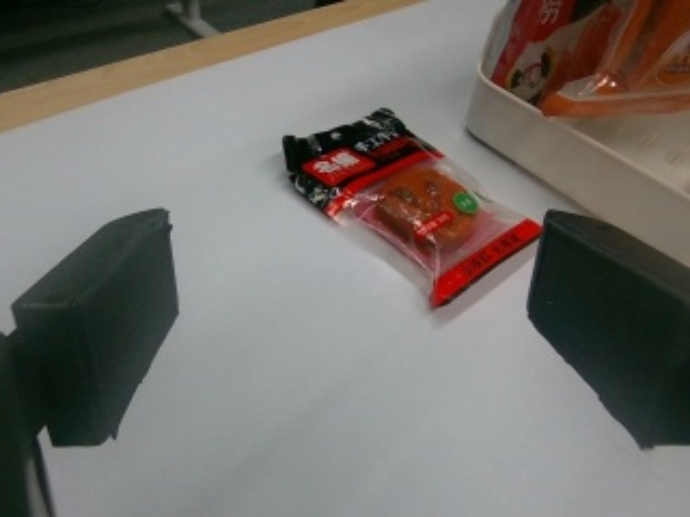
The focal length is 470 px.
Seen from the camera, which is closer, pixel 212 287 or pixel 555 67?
pixel 212 287

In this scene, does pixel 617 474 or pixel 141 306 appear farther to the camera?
pixel 617 474

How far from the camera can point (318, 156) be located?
1.049ft

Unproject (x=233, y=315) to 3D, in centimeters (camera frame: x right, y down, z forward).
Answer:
(-5.8, 2.9, 23.9)

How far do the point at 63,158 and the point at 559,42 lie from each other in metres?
0.340

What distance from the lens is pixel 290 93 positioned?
14.92 inches

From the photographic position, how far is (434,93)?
417 millimetres

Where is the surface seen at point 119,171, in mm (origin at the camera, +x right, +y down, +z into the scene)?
(-144, -56, 292)

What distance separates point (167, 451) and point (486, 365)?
6.29 inches

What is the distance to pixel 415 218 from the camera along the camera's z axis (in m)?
0.277

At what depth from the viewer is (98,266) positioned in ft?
0.240

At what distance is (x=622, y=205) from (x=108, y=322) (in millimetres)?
326

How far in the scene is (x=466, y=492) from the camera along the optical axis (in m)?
0.203

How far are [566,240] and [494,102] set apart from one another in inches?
11.54

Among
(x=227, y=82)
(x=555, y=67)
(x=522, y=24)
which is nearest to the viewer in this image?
(x=522, y=24)

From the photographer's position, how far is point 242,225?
28.0cm

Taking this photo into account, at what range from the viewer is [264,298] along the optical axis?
250 millimetres
